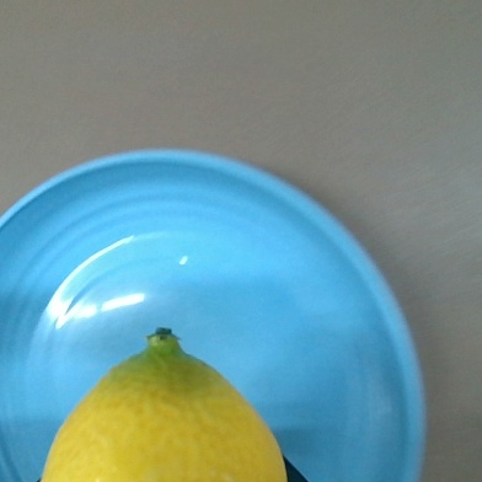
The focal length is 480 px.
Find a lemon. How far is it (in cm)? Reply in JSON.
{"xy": [164, 470], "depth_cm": 9.3}
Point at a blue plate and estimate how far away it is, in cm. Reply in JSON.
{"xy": [330, 305], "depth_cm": 18.0}
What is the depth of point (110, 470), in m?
0.09
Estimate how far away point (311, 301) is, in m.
0.18
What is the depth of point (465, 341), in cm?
18.0
